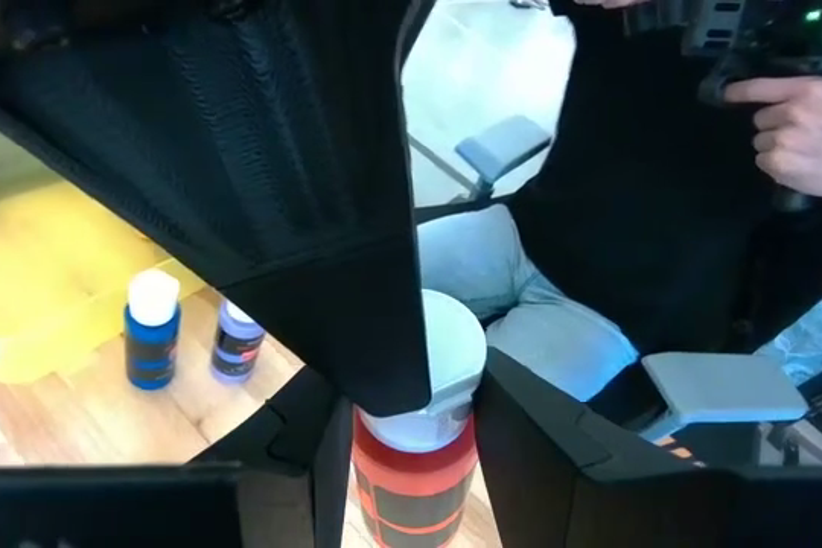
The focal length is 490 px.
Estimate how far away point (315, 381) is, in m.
0.085
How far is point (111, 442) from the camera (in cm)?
32.3
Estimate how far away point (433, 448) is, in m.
0.098
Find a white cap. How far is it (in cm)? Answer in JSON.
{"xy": [152, 289], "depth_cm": 29.4}
